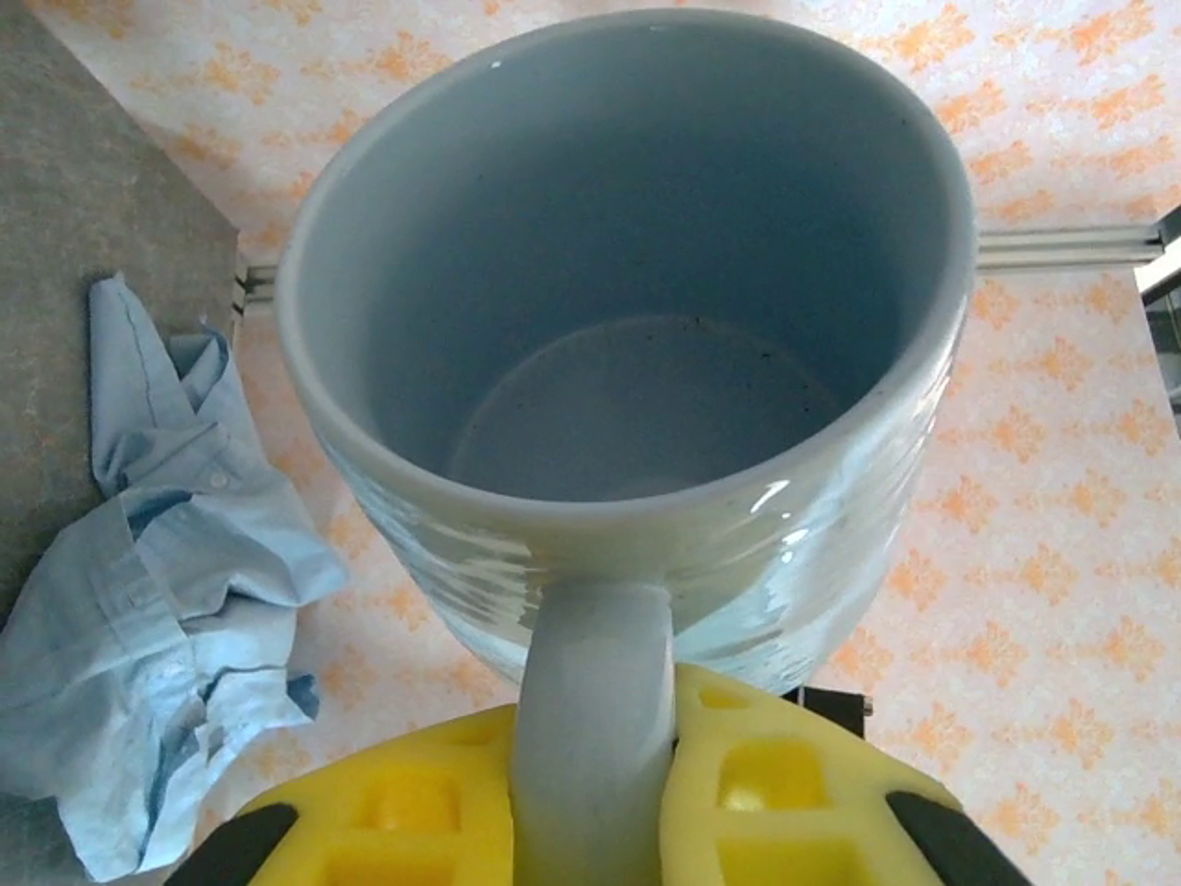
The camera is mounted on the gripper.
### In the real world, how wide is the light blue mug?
Around 3.2 inches, I'd say.

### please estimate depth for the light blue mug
Looks like 6.2 inches.

